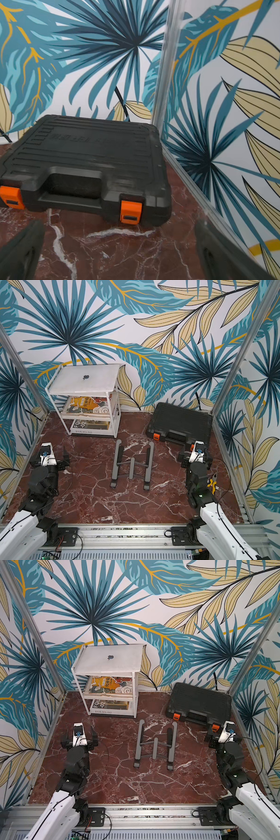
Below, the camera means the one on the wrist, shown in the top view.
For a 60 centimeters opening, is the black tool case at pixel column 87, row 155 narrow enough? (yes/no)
yes

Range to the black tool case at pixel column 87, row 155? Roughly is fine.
~35 centimeters

